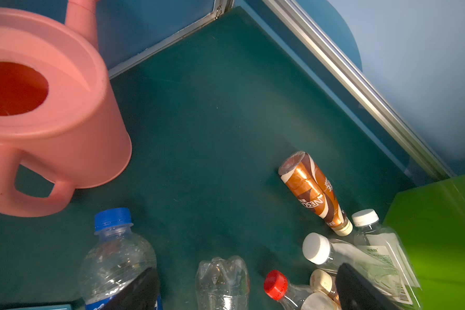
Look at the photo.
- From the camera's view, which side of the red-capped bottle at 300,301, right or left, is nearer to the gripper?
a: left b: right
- a
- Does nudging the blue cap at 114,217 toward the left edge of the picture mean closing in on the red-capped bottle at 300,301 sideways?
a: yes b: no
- b
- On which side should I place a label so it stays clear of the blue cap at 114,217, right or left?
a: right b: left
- a
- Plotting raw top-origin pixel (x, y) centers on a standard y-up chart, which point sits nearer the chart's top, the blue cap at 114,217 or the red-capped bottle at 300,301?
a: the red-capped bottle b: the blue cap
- a
